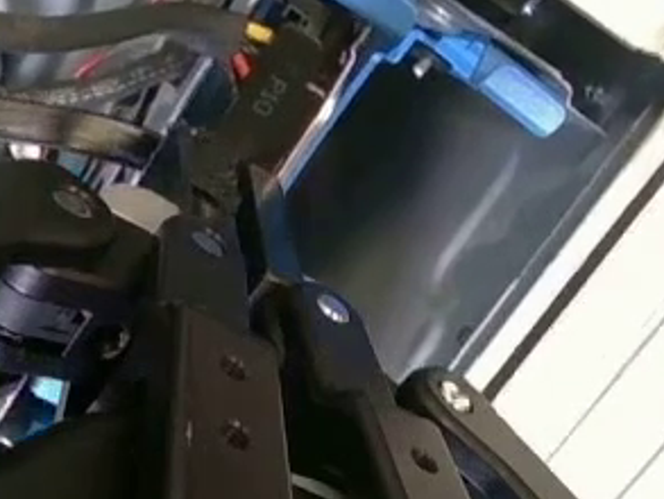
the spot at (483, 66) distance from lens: 0.16m.
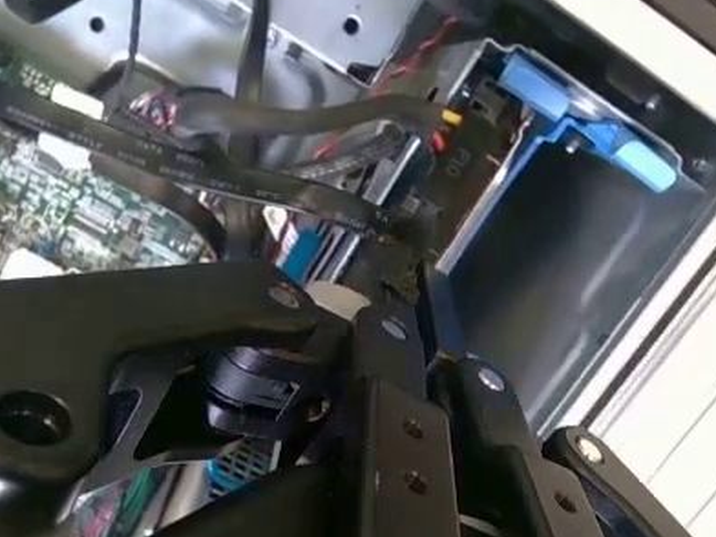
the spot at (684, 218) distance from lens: 0.19m.
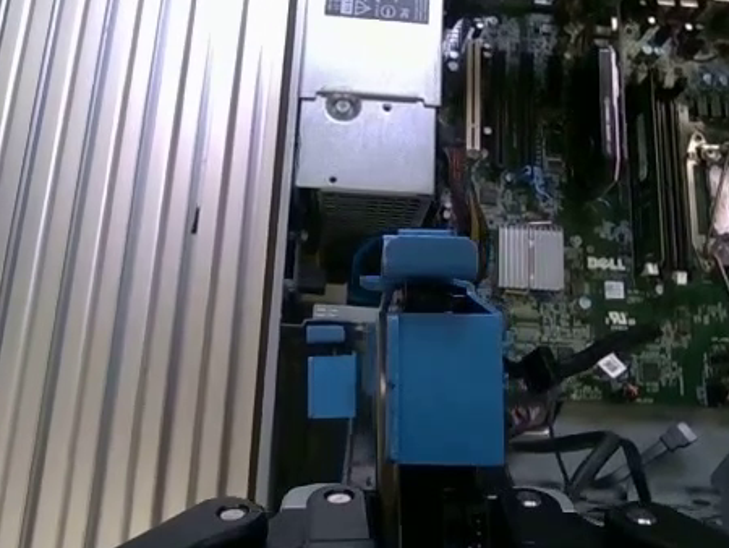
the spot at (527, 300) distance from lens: 0.43m.
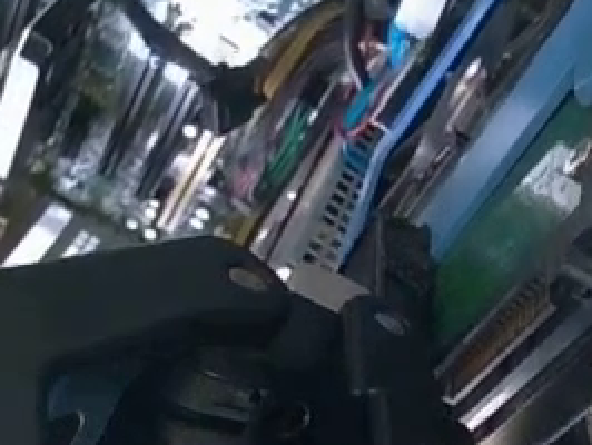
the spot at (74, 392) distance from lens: 0.09m.
